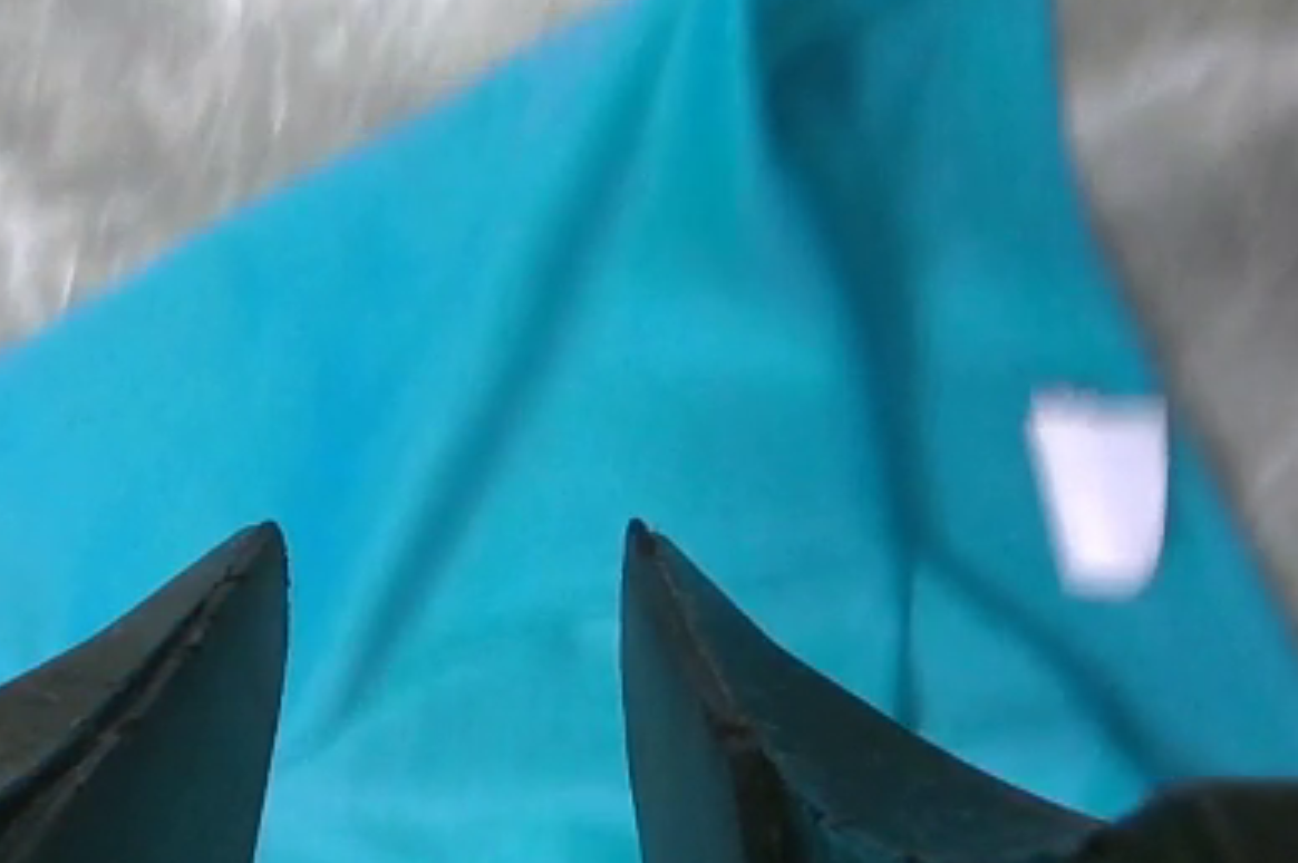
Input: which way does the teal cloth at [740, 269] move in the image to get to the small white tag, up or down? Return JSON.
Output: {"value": "down"}
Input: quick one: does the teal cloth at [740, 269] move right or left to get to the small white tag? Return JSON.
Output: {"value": "right"}
